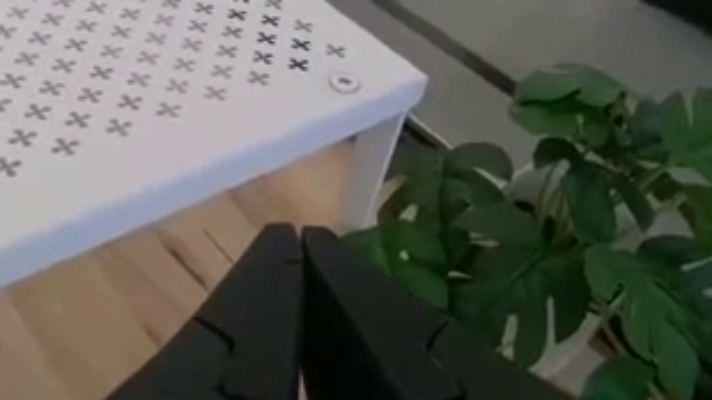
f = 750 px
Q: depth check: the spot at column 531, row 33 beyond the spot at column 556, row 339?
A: Yes
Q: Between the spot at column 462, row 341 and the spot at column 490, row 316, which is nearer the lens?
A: The spot at column 462, row 341
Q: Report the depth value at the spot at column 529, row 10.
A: Approx. 238.1 centimetres
